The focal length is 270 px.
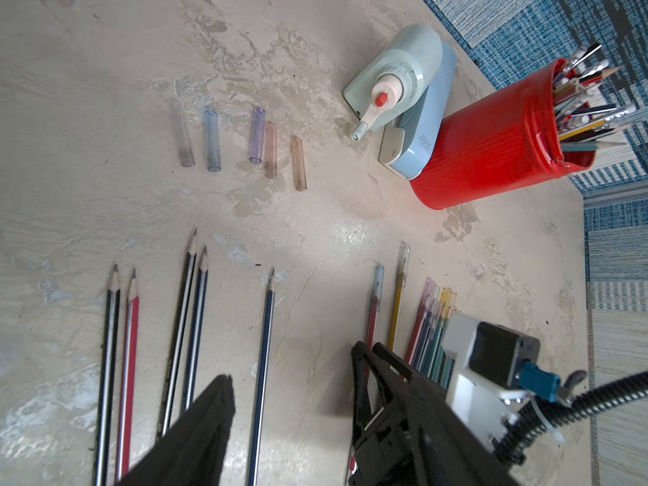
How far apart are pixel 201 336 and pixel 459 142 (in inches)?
11.81

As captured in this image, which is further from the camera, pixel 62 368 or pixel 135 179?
pixel 135 179

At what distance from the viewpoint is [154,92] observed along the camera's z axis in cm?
19.9

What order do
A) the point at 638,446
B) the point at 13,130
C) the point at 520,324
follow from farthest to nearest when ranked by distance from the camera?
1. the point at 638,446
2. the point at 520,324
3. the point at 13,130

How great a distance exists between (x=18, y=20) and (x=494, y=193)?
0.41 m

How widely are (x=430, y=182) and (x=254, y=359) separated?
10.33 inches

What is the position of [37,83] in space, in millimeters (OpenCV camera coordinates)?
(-179, -93, 166)

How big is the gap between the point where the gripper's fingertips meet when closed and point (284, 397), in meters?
0.15

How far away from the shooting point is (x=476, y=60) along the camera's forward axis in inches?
20.06

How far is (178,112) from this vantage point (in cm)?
20.7

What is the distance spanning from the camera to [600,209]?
69.5 cm

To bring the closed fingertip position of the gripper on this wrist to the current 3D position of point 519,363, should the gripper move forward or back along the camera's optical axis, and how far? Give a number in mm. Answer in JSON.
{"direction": "forward", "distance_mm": 68}

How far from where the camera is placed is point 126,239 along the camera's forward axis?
0.594 feet

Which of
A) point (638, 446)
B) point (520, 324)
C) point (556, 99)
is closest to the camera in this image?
point (556, 99)

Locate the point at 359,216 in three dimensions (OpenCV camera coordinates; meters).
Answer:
(0.037, -0.026, 0.288)

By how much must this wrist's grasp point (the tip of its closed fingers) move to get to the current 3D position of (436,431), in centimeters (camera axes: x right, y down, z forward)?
(3.1, 0.0, -2.2)

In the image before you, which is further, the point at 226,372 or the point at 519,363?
the point at 226,372

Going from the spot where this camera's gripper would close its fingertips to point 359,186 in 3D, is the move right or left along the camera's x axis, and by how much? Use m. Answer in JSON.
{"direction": "right", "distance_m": 0.038}

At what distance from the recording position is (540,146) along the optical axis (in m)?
0.23

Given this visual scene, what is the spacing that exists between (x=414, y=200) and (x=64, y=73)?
1.092ft

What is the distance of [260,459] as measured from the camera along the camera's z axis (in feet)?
0.69

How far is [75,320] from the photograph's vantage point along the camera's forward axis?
0.537 ft

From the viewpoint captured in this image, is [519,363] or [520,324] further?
[520,324]

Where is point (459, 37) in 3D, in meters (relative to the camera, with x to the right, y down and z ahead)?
(0.246, -0.349, 0.483)

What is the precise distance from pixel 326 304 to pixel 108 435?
0.17 m

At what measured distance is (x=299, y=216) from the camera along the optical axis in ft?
0.82

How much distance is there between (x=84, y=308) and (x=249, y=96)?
0.634 ft
